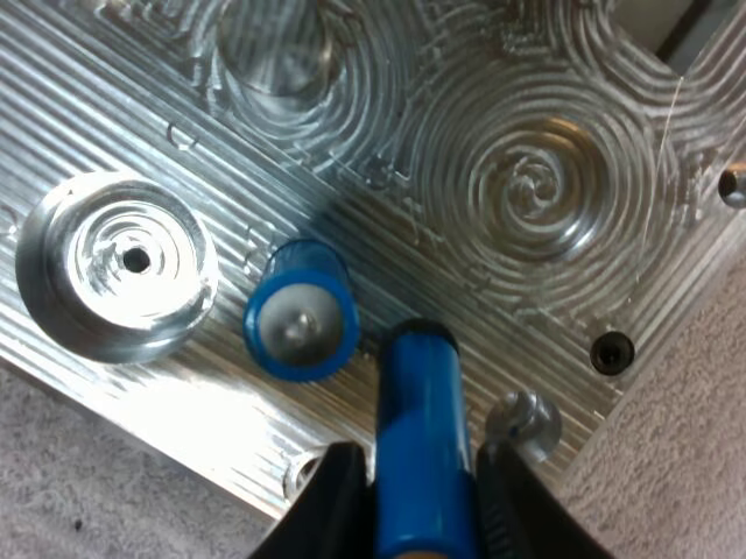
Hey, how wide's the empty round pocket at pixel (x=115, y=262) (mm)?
40 millimeters
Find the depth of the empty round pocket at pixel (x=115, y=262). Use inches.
5.9 inches
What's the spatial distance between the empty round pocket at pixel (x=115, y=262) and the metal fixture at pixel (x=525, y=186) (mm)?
89 millimeters
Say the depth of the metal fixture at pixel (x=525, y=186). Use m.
0.155 meters
